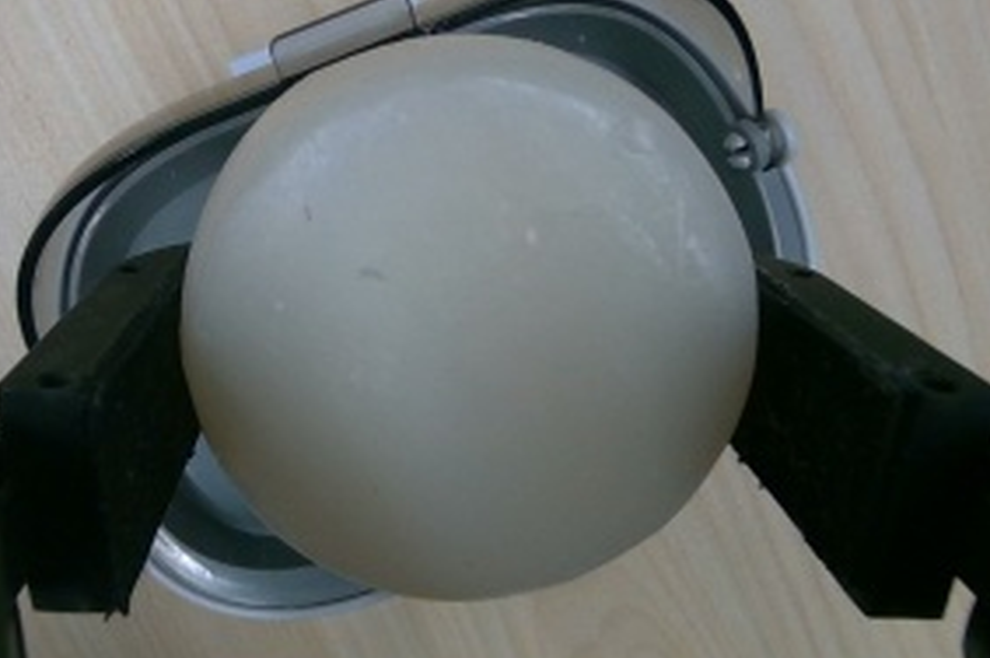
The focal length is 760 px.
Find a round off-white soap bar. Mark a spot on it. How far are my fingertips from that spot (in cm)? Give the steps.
Where the fingertips would meet: at (450, 292), depth: about 11.2 cm
Round off-white soap bar: at (470, 316), depth: about 7.5 cm
Forward = object depth - fingertip depth = 7.5 - 11.2 = -3.7 cm
Right of the fingertips: about -0.1 cm
Down from the fingertips: about 0.0 cm
Total distance = sqrt(forward^2 + right^2 + down^2) = sqrt((-3.7)^2 + (-0.1)^2 + 0.0^2) = 3.7 cm
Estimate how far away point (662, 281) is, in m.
0.076
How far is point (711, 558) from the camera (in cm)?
19.3
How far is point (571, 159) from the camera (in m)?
0.074
